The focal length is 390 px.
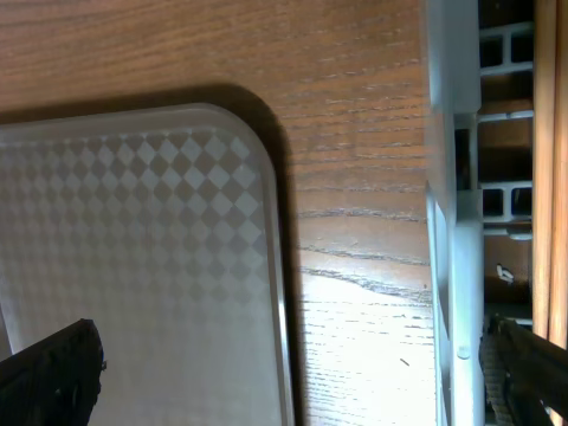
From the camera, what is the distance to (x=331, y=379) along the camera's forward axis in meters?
0.249

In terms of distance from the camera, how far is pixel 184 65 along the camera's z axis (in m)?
0.234

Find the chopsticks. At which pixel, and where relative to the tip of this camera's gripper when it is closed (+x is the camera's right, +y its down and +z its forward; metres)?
(559, 165), offset (0.111, -0.054, 0.058)

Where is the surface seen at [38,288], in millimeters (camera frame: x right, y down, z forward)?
(-210, 64, 326)

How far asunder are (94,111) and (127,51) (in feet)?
0.165

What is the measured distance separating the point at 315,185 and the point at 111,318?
0.658 feet

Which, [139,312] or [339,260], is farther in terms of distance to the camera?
[139,312]

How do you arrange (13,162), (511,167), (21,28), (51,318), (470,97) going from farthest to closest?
1. (51,318)
2. (13,162)
3. (21,28)
4. (511,167)
5. (470,97)

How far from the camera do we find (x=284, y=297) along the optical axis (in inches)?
9.60

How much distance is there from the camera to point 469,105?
100 mm

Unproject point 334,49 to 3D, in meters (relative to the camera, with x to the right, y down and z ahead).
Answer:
(0.027, -0.087, 0.202)

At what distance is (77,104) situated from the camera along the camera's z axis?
0.269 metres

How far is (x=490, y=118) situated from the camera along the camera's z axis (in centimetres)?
17.3

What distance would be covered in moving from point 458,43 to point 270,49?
0.138 m

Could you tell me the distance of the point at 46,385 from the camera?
76 millimetres

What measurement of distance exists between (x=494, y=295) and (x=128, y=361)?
269 mm

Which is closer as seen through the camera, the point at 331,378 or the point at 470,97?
the point at 470,97

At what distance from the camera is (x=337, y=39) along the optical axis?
20.0 cm
